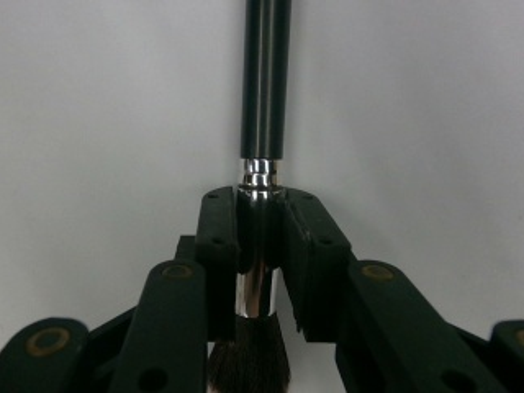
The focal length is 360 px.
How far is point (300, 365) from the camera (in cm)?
11.7
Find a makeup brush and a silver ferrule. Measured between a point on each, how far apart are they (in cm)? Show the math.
Makeup brush: at (248, 361), depth ≈ 8.8 cm
Silver ferrule: at (259, 192), depth ≈ 8.5 cm
Offset across the image ≈ 4.2 cm
Depth offset = 8.8 - 8.5 = 0.3 cm
Distance = √(offset across the image² + depth offset²) = √(4.2² + 0.3²) = 4.2 cm
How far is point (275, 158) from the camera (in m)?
0.084
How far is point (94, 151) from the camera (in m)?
0.110
